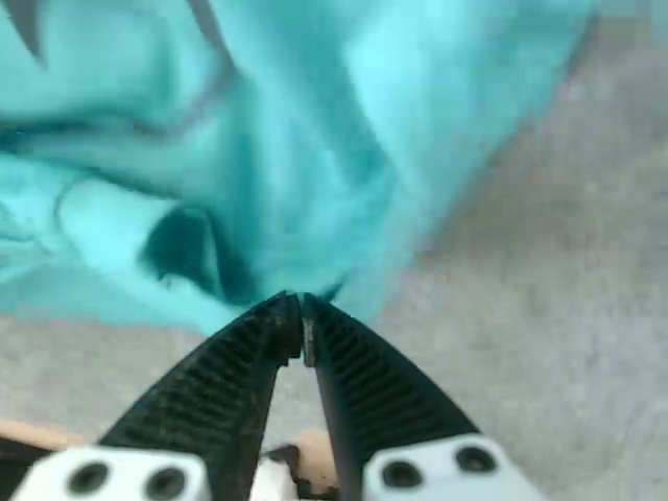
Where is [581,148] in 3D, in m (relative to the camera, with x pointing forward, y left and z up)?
(0.114, -0.061, 0.023)

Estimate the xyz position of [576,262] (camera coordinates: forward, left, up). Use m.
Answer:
(0.133, -0.070, -0.005)

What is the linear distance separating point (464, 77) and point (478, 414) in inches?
4.85

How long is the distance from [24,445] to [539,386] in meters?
0.209

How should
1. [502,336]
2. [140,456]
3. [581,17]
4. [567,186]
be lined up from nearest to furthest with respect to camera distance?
1. [140,456]
2. [581,17]
3. [567,186]
4. [502,336]

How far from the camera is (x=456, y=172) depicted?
0.392ft

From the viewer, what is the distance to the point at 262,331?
4.41 inches

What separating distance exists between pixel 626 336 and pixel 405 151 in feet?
0.314

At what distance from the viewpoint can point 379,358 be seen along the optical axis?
105mm

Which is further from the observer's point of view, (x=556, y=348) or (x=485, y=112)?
(x=556, y=348)

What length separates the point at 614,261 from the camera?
0.132 m

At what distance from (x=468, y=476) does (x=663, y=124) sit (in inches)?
3.63

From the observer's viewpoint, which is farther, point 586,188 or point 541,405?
point 541,405

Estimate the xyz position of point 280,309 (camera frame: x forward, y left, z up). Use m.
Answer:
(0.120, 0.012, -0.016)

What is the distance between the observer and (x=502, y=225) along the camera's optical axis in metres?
0.128

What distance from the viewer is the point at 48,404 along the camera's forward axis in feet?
0.601

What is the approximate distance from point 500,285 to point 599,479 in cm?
11.6

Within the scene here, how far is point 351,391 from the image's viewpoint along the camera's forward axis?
0.096 m

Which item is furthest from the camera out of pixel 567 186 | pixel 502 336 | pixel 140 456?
pixel 502 336

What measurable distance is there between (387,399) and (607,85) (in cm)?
8.4

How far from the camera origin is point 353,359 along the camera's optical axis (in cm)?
10.5

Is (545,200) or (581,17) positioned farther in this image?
(545,200)

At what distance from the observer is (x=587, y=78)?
10.5cm
